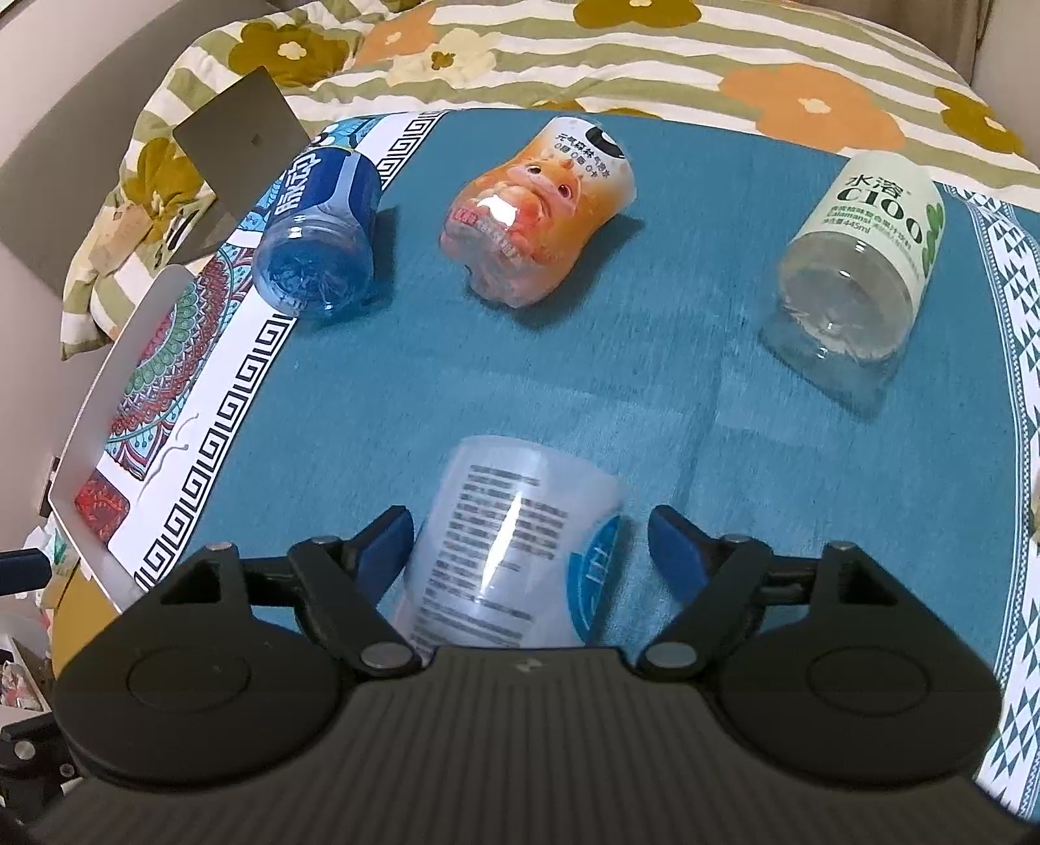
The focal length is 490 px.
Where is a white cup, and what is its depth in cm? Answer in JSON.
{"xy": [514, 546], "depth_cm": 11.5}
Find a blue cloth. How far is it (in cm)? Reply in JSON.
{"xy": [641, 371], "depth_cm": 20.4}
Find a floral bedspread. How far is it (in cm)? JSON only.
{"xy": [785, 71], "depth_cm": 57.9}
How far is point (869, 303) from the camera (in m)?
0.150
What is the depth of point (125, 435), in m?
0.252
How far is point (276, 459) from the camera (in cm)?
22.5
